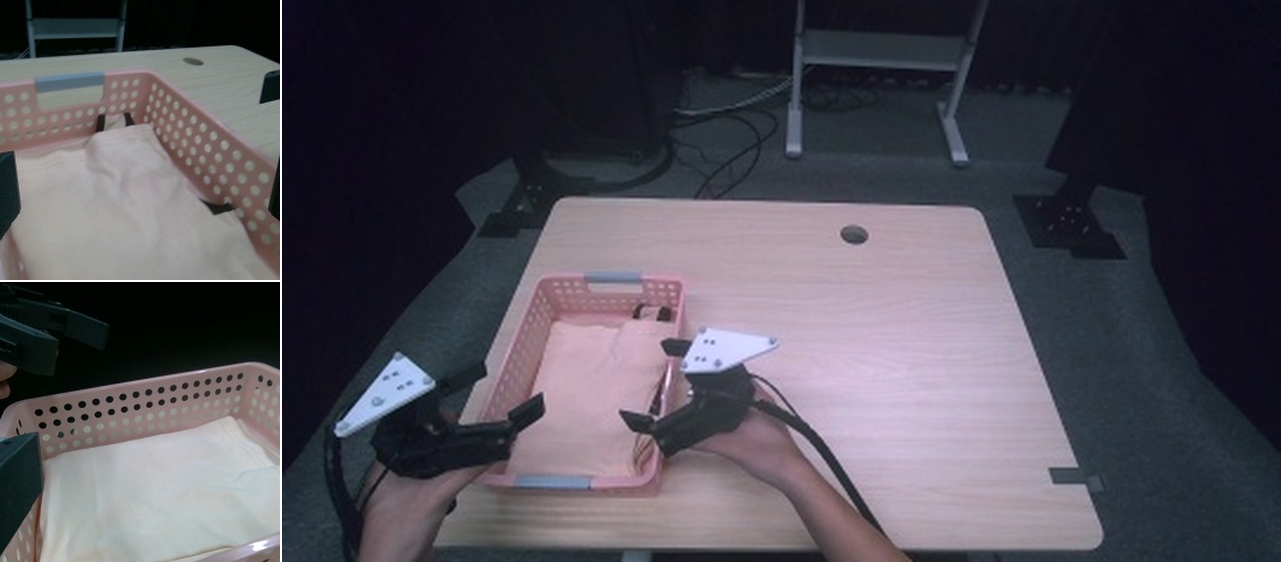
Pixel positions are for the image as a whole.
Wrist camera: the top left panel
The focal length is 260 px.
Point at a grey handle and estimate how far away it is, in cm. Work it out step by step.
Position in the image: (69, 82)
Edge pixels: (36, 85), (103, 78)
Size in the image = √((103 - 36)² + (85 - 78)²) = 67 px
Actual size ≈ 7.7 cm
Distance from the camera = focal length × actual size / size in the image = 260 × 7.7 / 67 = 29.9 cm
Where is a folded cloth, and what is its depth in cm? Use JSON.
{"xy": [118, 203], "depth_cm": 25.1}
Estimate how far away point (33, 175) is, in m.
0.27
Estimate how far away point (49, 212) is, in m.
0.24
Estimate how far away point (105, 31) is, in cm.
218.0
